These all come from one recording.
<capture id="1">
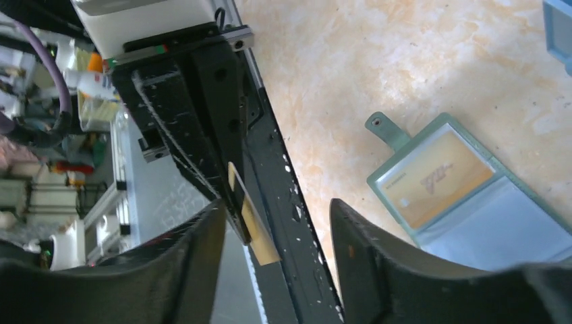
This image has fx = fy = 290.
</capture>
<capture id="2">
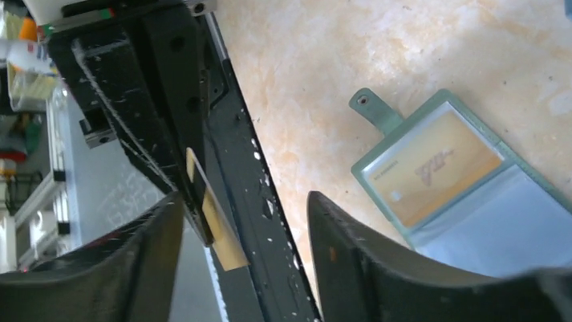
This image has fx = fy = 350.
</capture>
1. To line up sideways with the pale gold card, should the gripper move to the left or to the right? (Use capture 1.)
Right.
